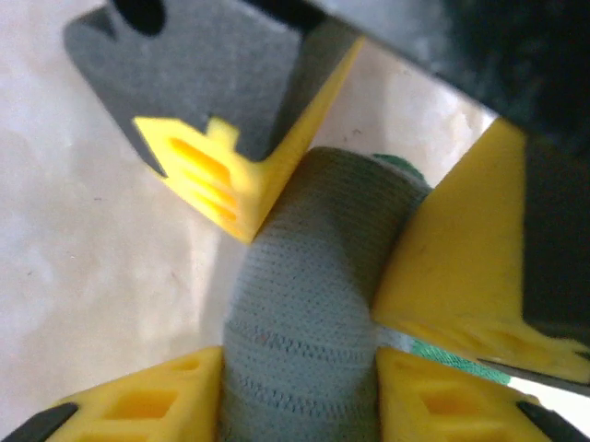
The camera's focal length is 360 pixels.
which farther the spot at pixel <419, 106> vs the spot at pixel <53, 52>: The spot at pixel <419, 106>
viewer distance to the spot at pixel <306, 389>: 3 in
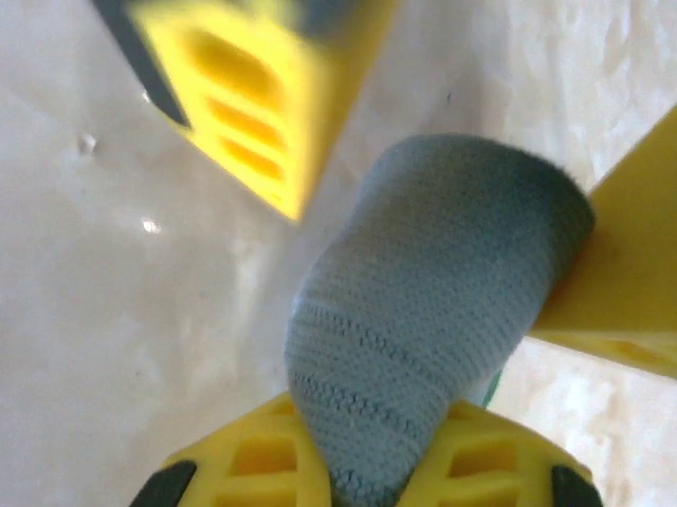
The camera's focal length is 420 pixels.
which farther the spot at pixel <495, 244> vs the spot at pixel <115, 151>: The spot at pixel <115, 151>
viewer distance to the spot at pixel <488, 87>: 6 in
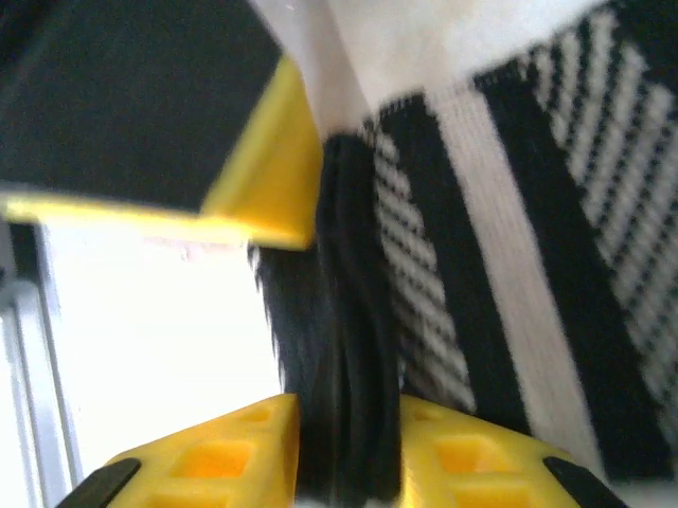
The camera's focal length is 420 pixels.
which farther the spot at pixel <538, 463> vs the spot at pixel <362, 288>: The spot at pixel <362, 288>
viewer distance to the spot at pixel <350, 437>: 3 in
